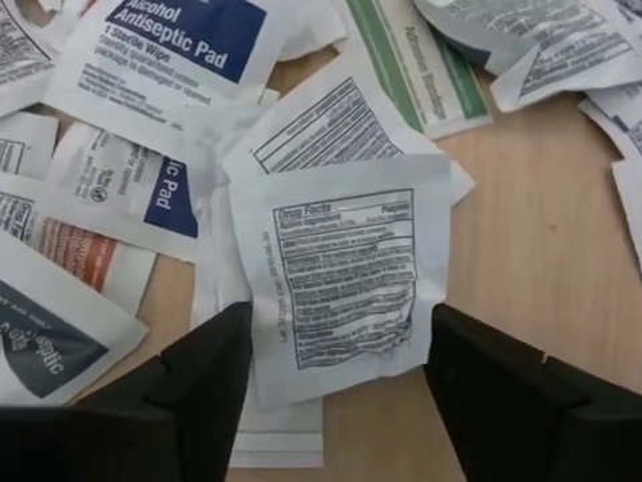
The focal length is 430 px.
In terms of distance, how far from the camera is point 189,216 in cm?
11.2

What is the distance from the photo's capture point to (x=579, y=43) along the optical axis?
12.0cm

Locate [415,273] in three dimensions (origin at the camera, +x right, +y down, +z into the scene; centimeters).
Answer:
(2.3, 0.8, 10.6)

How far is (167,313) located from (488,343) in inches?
3.03

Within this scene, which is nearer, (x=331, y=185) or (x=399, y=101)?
(x=331, y=185)

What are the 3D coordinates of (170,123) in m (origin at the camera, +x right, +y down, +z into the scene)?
(-0.039, -0.030, 0.109)

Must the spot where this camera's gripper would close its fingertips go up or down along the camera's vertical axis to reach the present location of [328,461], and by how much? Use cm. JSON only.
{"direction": "down", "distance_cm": 3.6}

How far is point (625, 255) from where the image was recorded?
0.12 metres

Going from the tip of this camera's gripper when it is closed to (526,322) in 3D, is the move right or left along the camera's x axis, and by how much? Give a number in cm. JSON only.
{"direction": "right", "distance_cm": 5.0}

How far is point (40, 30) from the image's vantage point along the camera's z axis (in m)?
0.12

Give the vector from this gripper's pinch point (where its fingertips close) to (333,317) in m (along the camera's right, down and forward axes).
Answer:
(0.000, 0.000, -0.006)

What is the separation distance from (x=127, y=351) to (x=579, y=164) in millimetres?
132

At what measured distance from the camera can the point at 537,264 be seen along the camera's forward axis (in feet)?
0.39

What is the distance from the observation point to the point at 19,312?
10.0 centimetres

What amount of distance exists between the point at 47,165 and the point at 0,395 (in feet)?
0.19

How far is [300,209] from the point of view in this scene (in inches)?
4.02

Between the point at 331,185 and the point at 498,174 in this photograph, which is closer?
the point at 331,185

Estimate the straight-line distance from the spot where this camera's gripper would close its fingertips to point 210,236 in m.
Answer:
0.04

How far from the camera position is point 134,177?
0.360 ft

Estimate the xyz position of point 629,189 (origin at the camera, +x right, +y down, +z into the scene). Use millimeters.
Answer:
(83, -14, 121)

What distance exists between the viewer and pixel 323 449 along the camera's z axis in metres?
0.11

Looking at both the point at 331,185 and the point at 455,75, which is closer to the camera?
the point at 331,185

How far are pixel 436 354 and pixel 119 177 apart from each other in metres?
0.09

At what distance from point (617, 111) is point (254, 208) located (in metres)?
0.10

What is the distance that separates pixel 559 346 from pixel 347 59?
3.78 inches
